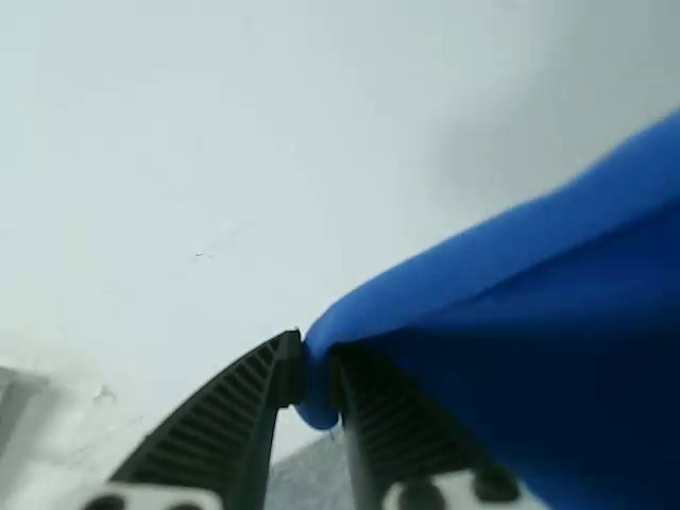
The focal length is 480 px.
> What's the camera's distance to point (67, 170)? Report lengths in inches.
Roughly 9.1 inches.
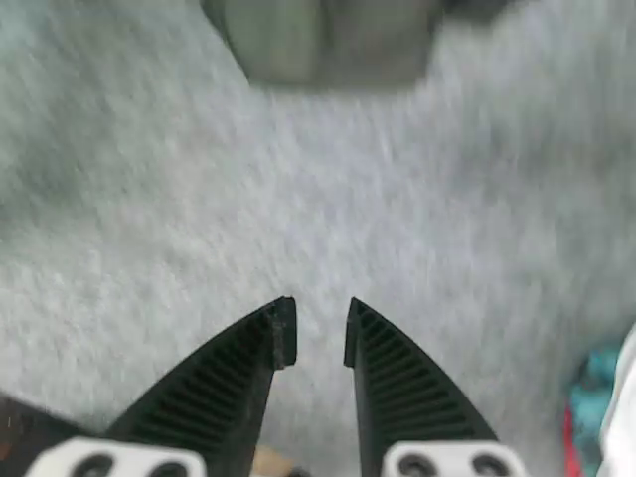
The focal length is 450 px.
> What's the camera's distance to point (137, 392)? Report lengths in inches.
Roughly 10.2 inches.
